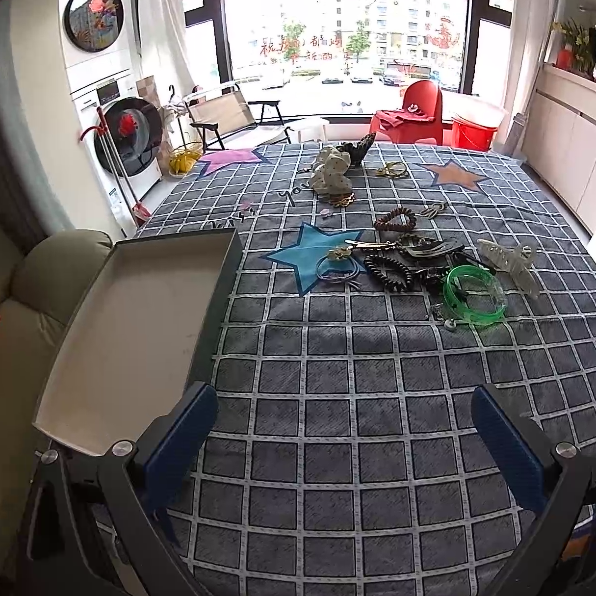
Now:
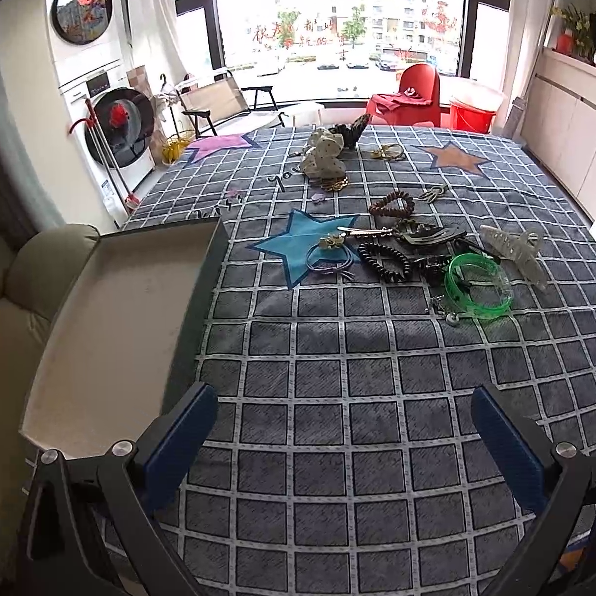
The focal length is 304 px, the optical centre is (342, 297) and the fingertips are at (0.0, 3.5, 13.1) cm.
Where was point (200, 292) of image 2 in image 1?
[217, 298]
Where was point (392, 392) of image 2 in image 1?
[395, 389]
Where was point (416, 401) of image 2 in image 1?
[416, 398]
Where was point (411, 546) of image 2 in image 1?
[412, 531]
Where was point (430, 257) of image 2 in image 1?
[430, 269]
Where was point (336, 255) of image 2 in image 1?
[344, 266]
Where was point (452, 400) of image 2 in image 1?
[450, 397]
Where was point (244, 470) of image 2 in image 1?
[257, 459]
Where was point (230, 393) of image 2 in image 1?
[245, 389]
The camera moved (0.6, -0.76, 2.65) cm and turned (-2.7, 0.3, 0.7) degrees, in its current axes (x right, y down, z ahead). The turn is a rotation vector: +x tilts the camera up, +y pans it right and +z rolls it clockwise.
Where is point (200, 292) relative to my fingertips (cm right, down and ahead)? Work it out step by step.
Match in image 1: (217, 298)
Lens distortion: too large to triangulate
Estimated depth ≈ 27.1 cm
Right of the camera ≈ -13.7 cm
Down from the camera ≈ -0.5 cm
Offset = (right, down, depth) − fingertips = (-13.7, -0.5, 27.1) − (0.0, 3.5, 13.1) = (-13.7, -4.0, 14.0) cm
Between the fingers? no
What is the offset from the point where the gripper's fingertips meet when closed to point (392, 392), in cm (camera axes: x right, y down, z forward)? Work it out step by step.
Match in image 1: (395, 389)
Lens distortion: small
With the camera's turn undone = (395, 389) rotated by (2.7, -0.3, -0.7) degrees = (394, 373)
Shift in y = 373 − 392 = -19 px
Pixels from centre = 373 − 297 = 76 px
Depth = (focal length × move down − pixels from centre × move ahead) / shift = (304 × (-0.76) − 76 × 2.65) / (-19) = (-231.04 − 201.4) / (-19) = -432.44 / (-19) = 22.8 cm
Right of the camera ≈ 3.9 cm
Down from the camera ≈ 7.4 cm
Offset = (right, down, depth) − fingertips = (3.9, 7.4, 22.8) − (0.0, 3.5, 13.1) = (3.9, 3.9, 9.7) cm
Between the fingers? no
